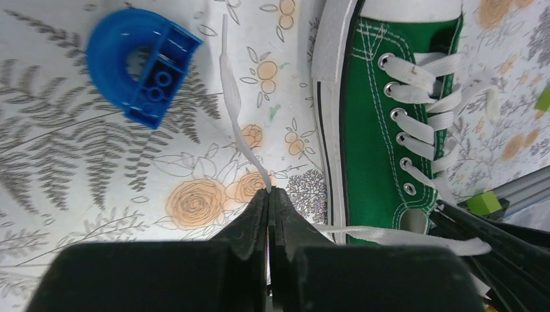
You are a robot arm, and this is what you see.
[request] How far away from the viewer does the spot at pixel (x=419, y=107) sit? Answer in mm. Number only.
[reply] 163
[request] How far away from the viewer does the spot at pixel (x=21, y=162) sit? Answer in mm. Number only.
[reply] 135
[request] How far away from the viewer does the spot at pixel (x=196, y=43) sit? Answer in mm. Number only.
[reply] 129
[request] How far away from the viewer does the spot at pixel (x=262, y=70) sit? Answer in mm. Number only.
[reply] 167
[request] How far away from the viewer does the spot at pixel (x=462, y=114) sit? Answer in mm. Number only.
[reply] 280
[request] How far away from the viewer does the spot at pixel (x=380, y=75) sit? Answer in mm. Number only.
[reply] 161
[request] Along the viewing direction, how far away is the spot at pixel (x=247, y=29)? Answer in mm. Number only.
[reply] 153
